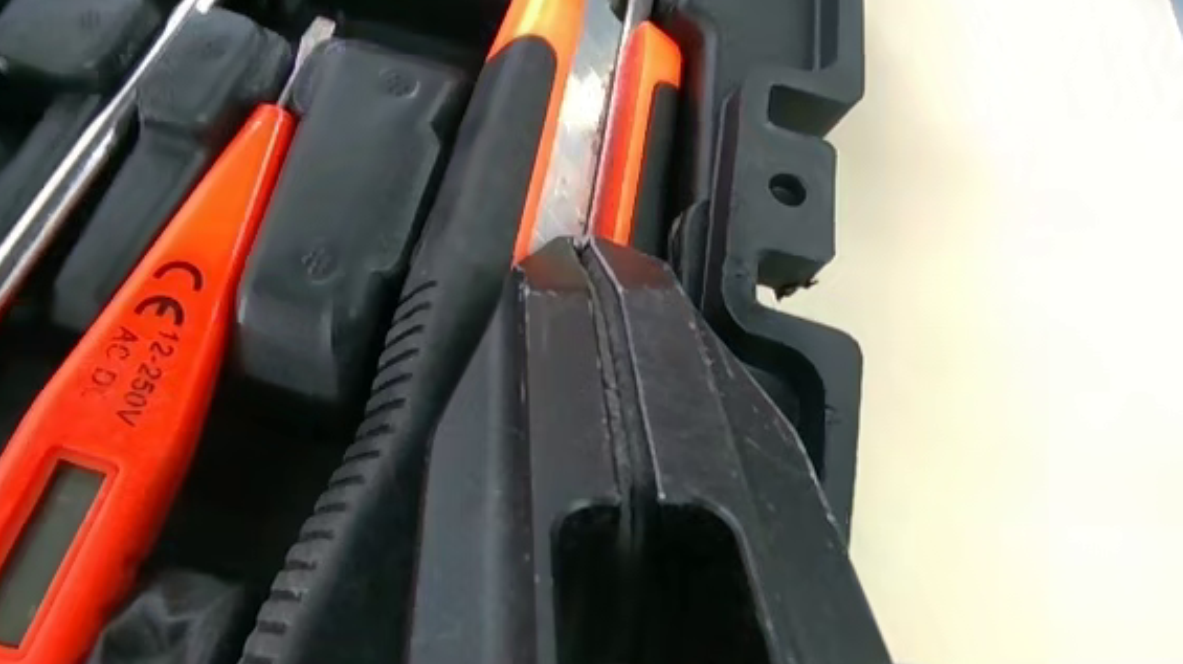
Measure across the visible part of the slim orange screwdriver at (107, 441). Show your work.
Actual span ≈ 1.7 cm
Opposite edges: (36, 399), (181, 485)
Apparent span = √((181 − 36)² + (485 − 399)²) = 169 px
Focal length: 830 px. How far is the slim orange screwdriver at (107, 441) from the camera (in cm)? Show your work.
Distance from the camera = focal length × actual span ÷ apparent span = 830 × 1.7 ÷ 169 = 8.3 cm
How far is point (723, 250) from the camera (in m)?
0.100
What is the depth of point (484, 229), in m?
0.098
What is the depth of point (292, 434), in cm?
9.8
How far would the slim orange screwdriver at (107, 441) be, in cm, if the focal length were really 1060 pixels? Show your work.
Distance from the camera = focal length × actual span ÷ apparent span = 1060 × 1.7 ÷ 169 = 10.7 cm
